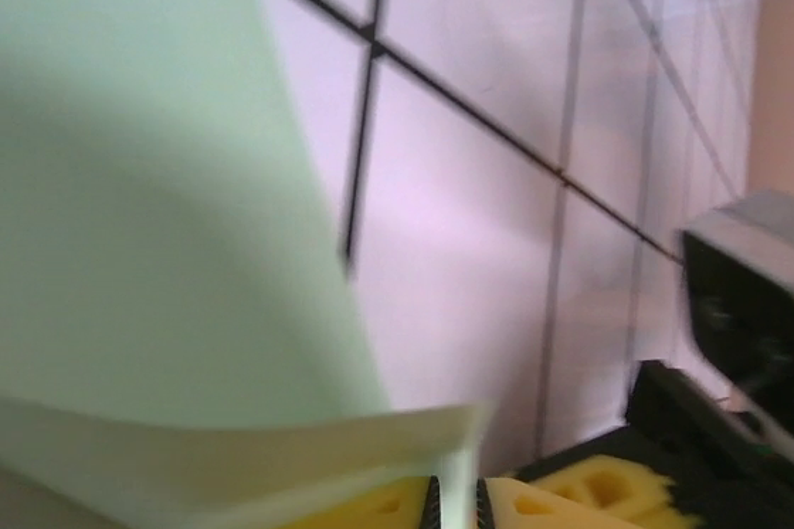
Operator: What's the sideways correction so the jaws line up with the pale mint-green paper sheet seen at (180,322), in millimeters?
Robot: left 41 millimeters
